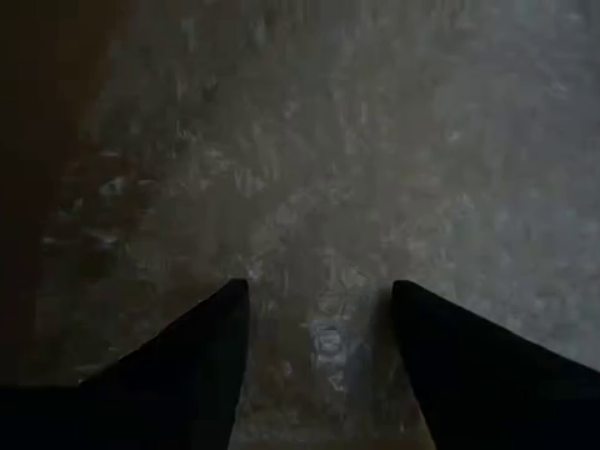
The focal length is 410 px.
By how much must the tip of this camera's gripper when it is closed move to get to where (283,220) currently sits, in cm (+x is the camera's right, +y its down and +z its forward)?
(-1.0, -2.1, 0.0)

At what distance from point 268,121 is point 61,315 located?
7.5 cm

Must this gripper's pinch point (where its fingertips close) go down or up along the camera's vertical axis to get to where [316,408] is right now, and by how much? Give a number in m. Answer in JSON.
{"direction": "down", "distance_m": 0.026}

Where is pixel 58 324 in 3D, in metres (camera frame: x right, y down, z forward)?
(-0.061, 0.025, 0.099)

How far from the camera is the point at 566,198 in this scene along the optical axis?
0.117 metres

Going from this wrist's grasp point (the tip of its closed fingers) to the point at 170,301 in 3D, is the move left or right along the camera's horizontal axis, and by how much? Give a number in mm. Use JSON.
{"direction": "left", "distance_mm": 39}

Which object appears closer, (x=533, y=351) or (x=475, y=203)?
(x=533, y=351)

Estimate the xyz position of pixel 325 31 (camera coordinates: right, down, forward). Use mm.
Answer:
(7, -57, 120)

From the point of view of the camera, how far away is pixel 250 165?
0.368 ft

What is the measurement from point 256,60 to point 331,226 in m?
0.053

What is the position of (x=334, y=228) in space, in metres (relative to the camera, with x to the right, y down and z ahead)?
(0.009, 0.001, 0.111)

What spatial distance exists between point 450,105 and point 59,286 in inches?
4.66

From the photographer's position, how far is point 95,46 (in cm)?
11.7

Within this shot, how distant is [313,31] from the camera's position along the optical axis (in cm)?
12.0

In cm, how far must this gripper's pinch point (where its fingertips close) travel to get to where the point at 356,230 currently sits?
2.1

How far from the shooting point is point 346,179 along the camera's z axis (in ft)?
0.372

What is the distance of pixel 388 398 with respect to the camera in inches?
4.13

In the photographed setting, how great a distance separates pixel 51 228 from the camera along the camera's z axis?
10.4 cm

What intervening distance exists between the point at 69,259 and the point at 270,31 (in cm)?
8.5

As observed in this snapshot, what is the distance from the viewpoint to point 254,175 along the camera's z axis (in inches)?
4.40

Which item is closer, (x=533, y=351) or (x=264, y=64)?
(x=533, y=351)

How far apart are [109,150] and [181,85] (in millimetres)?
28

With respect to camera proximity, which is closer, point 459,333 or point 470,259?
point 459,333

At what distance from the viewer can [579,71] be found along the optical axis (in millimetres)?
124

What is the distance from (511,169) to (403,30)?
0.169 ft
